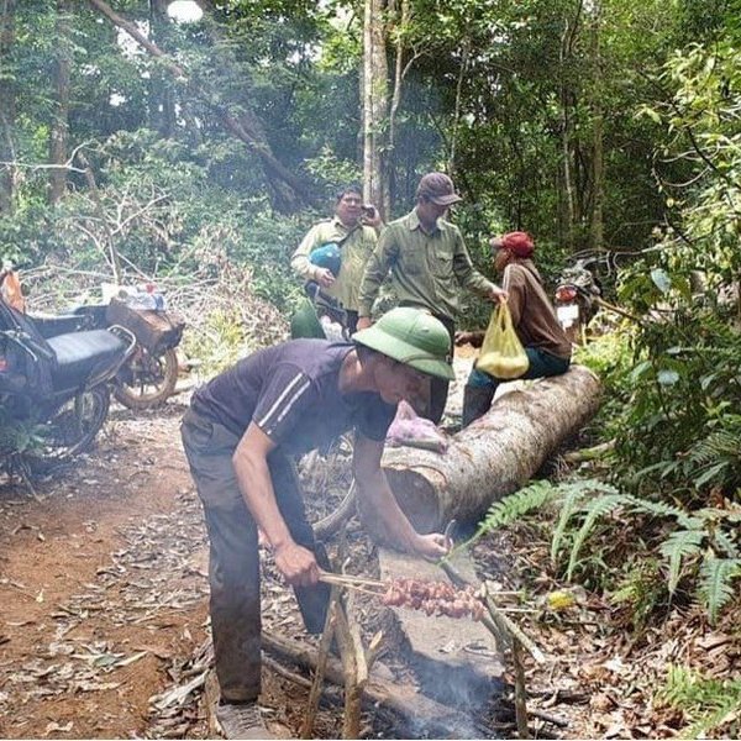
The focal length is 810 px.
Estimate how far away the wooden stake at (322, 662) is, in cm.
162.1
